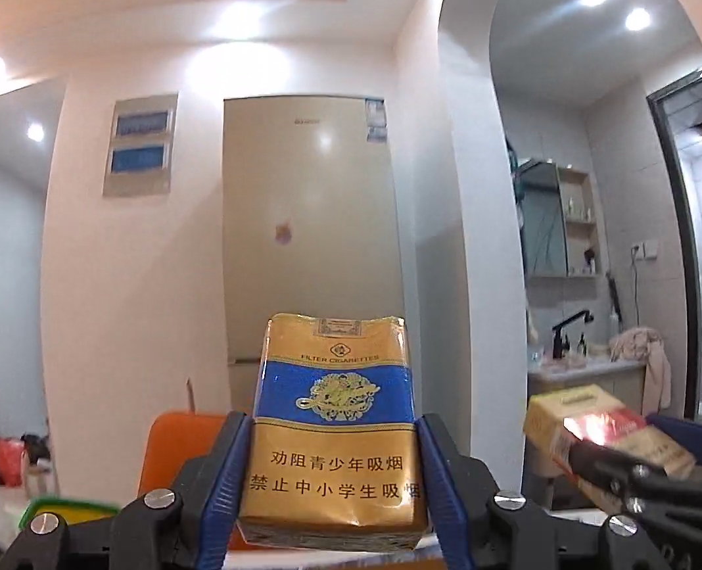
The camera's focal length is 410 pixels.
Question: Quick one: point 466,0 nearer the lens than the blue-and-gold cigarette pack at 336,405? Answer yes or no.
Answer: no

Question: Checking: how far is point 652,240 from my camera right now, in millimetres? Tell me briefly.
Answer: Seen from the camera, point 652,240 lies at a depth of 1695 millimetres.

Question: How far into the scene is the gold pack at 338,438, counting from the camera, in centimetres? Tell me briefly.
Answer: The estimated depth of the gold pack at 338,438 from the camera is 10.5 centimetres.

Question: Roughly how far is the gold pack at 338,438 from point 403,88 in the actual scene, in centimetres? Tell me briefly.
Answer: From the gold pack at 338,438 to point 403,88 it is 197.7 centimetres.

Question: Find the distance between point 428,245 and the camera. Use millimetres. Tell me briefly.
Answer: From the lens, point 428,245 is about 1650 millimetres away.

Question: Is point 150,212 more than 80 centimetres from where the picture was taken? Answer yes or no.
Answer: yes

